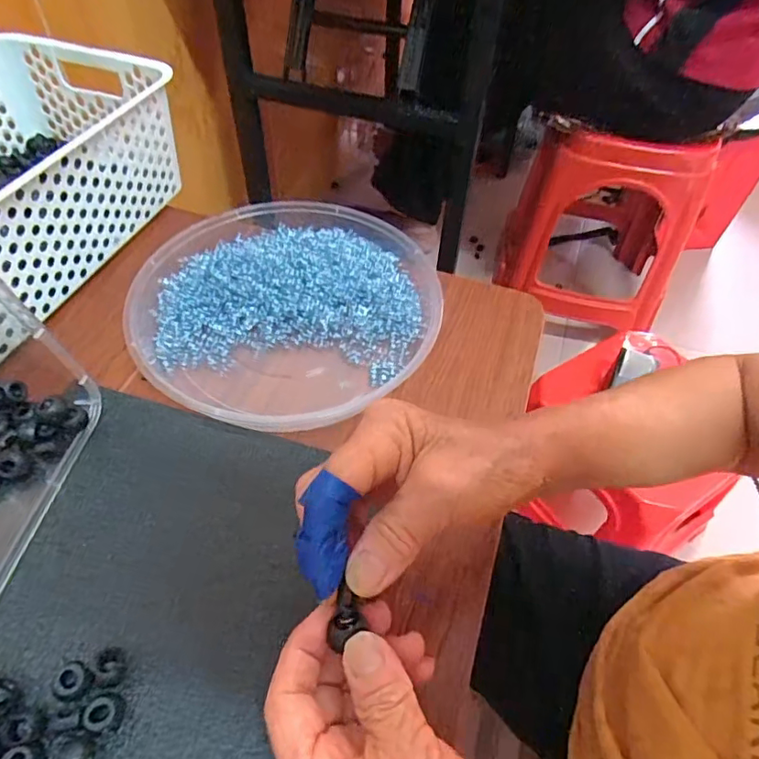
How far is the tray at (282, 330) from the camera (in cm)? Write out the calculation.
Edge pixels: (122, 316), (443, 316)
Physical span ≈ 25.9 cm
Span in pixels = 443 - 122 = 321 px
Focal length ≈ 530 px
Depth = focal length · physical span / span in pixels = 530 · 25.9 / 321 = 42.8 cm
